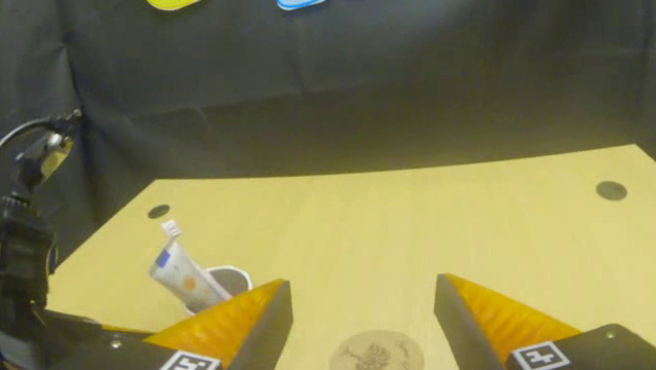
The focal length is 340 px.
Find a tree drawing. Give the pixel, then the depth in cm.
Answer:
(375, 361), 27.6 cm

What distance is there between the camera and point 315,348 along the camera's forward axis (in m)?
0.308

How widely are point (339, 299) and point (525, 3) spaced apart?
0.546 m

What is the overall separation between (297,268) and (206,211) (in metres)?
0.288

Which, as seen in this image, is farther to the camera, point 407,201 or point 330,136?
point 330,136

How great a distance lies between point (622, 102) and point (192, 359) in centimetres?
67.4

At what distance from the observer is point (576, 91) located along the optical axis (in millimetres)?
422

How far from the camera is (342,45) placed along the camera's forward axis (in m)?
0.536

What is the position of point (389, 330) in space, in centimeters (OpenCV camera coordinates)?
(6.0, 17.4, 31.1)

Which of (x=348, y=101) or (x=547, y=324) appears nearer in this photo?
(x=547, y=324)

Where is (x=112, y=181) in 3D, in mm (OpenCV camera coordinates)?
(-766, 14, 995)

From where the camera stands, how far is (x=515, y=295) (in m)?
0.298

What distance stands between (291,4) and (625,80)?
0.641 meters

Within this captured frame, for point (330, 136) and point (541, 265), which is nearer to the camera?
point (541, 265)

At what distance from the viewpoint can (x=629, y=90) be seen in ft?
1.228

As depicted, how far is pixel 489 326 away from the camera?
0.329 feet

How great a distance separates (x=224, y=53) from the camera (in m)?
0.637

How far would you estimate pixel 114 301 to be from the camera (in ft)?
1.364

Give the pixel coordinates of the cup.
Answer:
[229,276]
